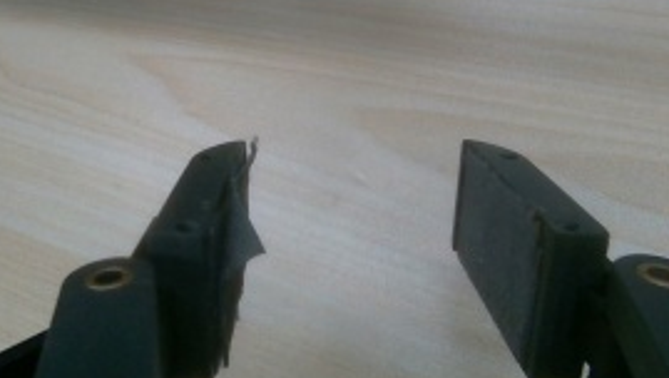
farther from camera (the point at x=468, y=287 vs the point at x=627, y=359) = point at x=468, y=287
the point at x=461, y=83 distance from viewpoint (cm) = 16
distance from camera to the point at x=389, y=123 (cm) = 16
depth of the point at x=257, y=63 (cm) = 17
